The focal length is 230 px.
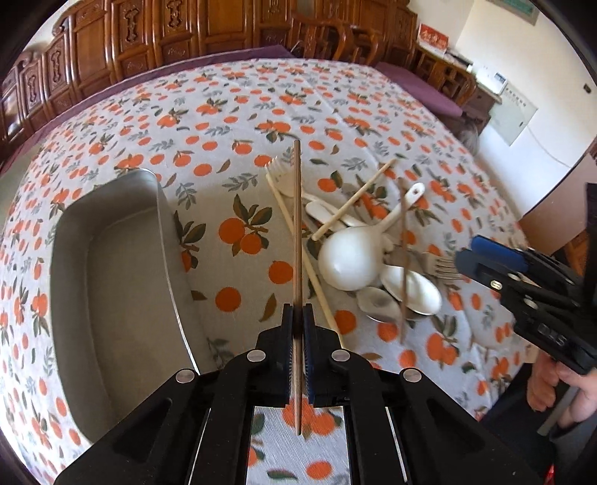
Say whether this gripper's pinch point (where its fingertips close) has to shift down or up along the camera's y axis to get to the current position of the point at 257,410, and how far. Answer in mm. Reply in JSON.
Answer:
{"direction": "down", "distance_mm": 83}

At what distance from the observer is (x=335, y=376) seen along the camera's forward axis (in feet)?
0.24

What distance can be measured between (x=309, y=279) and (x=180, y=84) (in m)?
0.49

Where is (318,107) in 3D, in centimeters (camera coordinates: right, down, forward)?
(3.4, -24.5, 32.7)

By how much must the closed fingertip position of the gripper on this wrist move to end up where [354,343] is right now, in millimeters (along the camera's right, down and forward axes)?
(46, 39, 44)

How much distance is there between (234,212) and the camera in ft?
0.70

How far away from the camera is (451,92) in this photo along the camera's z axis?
0.83m

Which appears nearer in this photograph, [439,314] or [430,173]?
[439,314]

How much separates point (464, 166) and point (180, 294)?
48.1 centimetres

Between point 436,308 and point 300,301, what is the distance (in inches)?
5.14

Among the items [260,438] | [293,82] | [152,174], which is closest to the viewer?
[260,438]

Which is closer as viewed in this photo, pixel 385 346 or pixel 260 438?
pixel 260 438

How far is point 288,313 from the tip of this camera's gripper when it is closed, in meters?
0.02

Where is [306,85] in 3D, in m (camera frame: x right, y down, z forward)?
(0.016, -0.334, 0.368)

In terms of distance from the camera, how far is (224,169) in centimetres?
23.8

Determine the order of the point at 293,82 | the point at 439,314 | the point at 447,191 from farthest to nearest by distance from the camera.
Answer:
the point at 293,82, the point at 447,191, the point at 439,314

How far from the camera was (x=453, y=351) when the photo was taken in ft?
0.59

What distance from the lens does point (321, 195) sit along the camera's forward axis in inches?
9.37

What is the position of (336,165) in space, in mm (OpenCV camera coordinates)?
(47, -107, 263)

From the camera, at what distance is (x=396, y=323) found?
0.19 metres

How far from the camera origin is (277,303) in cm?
18.3

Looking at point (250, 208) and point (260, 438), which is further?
point (250, 208)

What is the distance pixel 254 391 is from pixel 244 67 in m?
0.59

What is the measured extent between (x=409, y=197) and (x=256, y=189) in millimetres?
178

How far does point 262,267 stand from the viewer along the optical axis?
19.4cm

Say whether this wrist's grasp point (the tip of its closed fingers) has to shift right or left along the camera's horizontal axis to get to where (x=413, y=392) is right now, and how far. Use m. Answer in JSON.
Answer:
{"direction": "right", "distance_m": 0.037}

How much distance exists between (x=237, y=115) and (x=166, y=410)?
13.99 inches
